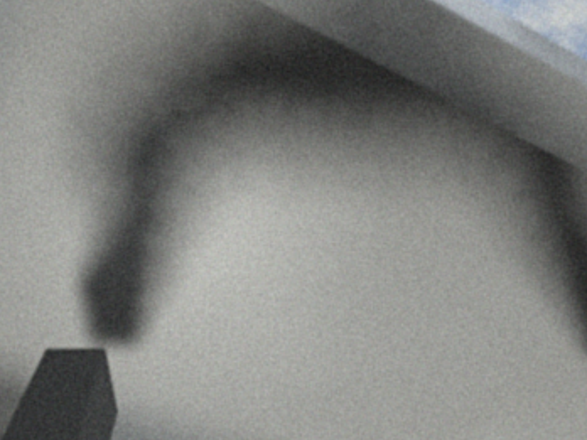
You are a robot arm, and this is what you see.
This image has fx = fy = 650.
how far between the tray @ (228, 228) and point (166, 96)
Round it.
Answer: 0.02 m
Could you check which is nearer to the camera, point (198, 385) or point (117, 93)?
Answer: point (117, 93)
Could you estimate how far the tray @ (228, 228) is from the camera? Round it.
Answer: 0.10 m
What distance separates point (19, 246) from the camera? Round it.
Answer: 0.10 m
Which is nearer in depth, point (257, 29) or point (14, 359)?
Answer: point (257, 29)
Quick sanity check: point (166, 96) more than 0.2 m out from the camera?
Answer: no
I need to know: is point (181, 311) over 0.2 m from the camera?
Answer: no
